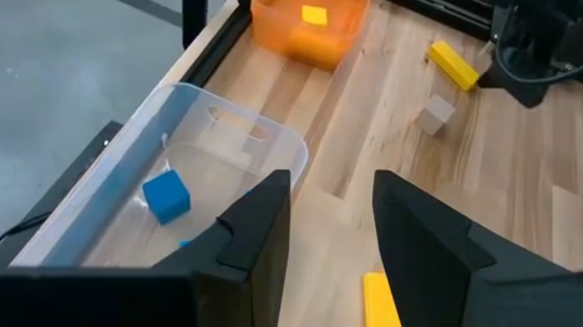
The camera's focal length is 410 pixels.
<question>Sweeping your gaze down the frame from its upper edge, which would you notice first, the blue cube located at x=165, y=195 or the yellow cube located at x=314, y=16?</question>
<answer>The yellow cube.</answer>
<question>Suppose a gust pushed the blue cube located at x=165, y=195 leftward in the camera's view. Would that bring it nearer to the yellow cube located at x=314, y=16 side to side?</question>
<answer>No.</answer>
<question>Suppose the planner flips the frame vertically. Which side, right or left, holds the blue cube located at x=165, y=195?</question>
<answer>Left.</answer>
<question>Cropping slivers off the image's upper edge, which object is lost sooner, the blue cube located at x=165, y=195 or the yellow cube located at x=314, y=16?</question>
<answer>The yellow cube.</answer>
